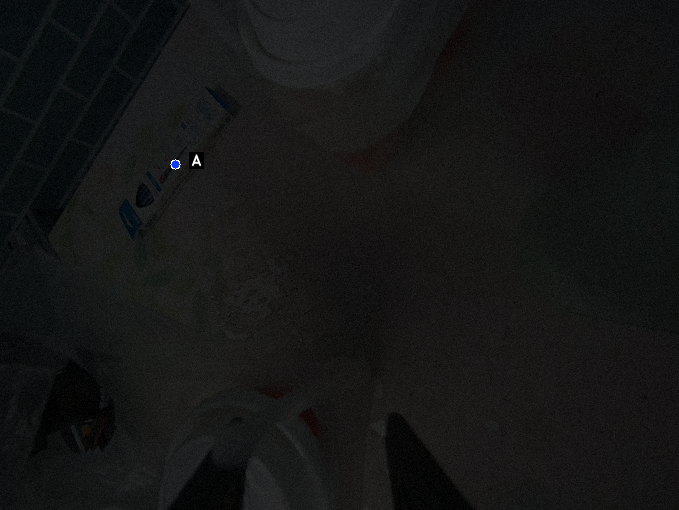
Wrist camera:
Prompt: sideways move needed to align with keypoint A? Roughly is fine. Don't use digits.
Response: Left seventeen centimetres.

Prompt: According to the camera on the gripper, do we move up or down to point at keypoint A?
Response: Up.

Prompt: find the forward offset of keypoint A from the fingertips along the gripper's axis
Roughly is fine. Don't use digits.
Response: Thirty-one centimetres.

